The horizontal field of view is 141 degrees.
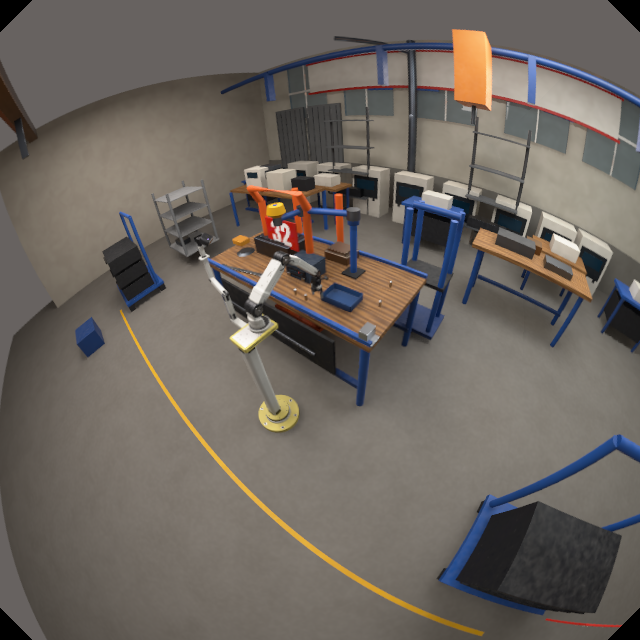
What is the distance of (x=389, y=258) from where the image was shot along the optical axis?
3933mm

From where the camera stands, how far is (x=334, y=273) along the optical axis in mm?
2179

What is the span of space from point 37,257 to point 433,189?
901.3cm

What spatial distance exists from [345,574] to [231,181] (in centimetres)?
847.2

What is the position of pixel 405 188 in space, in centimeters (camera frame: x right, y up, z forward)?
(165.3, 254.3, 438.7)

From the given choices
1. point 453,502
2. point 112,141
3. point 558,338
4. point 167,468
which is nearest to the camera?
point 453,502

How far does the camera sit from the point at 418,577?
1.059 metres

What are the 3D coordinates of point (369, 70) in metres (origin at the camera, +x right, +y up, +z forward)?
(1.054, 5.310, 3.623)

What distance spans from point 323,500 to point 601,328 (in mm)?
4753

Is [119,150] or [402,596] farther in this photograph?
[119,150]

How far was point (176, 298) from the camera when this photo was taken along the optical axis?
359.7 centimetres

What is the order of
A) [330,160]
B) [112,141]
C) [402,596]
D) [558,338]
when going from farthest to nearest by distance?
[330,160] → [112,141] → [558,338] → [402,596]

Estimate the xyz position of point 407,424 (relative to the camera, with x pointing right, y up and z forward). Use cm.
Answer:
(74.4, -88.8, 199.7)

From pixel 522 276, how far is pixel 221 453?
4.886m

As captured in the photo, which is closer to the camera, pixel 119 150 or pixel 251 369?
pixel 251 369

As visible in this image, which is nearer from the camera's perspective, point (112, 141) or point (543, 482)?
point (543, 482)

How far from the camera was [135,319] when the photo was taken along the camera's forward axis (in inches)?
130.58

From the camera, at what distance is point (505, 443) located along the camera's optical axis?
1.693 metres

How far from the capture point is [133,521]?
1334 millimetres

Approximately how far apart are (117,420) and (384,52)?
583.9cm

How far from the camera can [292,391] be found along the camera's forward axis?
233.7 cm

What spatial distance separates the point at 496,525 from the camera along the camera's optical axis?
38.88 inches

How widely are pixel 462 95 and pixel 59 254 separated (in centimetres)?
777.2
